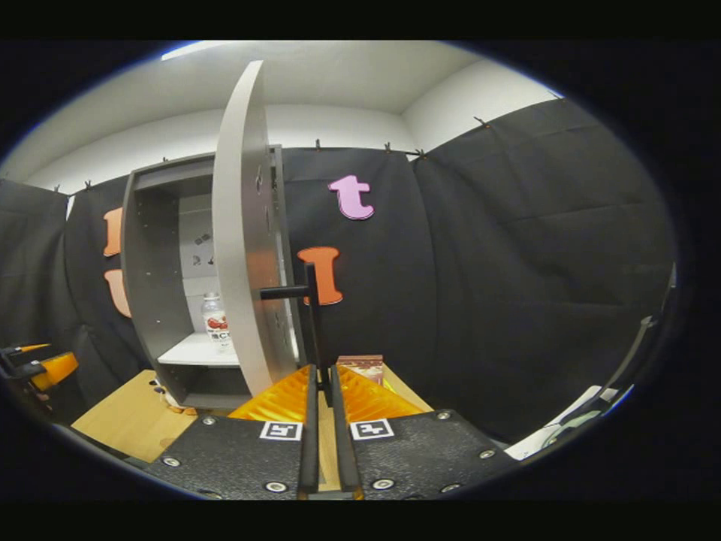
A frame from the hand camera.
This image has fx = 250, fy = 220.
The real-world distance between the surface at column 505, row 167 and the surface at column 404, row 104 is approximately 1.87 metres.
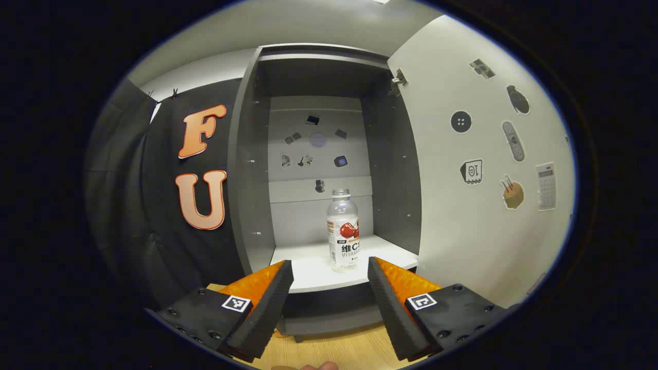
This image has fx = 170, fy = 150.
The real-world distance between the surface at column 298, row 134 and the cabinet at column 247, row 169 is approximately 0.32 metres.
